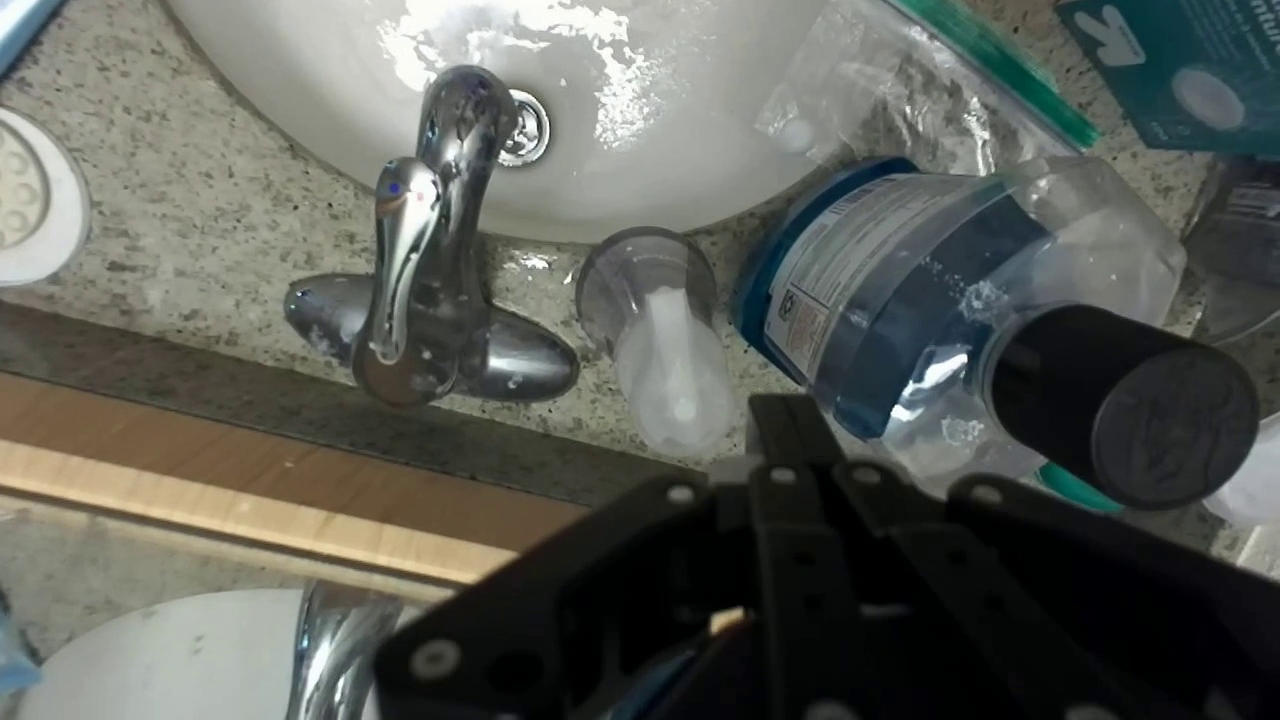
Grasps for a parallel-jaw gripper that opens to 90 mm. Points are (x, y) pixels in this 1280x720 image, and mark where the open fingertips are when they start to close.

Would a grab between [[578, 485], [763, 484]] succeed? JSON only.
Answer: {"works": false, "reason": "misses"}

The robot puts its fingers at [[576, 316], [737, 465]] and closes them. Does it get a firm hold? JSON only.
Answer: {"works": true}

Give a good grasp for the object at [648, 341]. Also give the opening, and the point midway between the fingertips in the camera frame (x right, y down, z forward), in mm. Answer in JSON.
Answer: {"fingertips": [[595, 359], [753, 355]], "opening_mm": 54, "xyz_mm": [10, -1, 248]}

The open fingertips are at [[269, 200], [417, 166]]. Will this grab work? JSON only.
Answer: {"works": false, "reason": "finger_hits_object"}

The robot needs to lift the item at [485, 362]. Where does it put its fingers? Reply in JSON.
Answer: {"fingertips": [[327, 271], [510, 241]]}

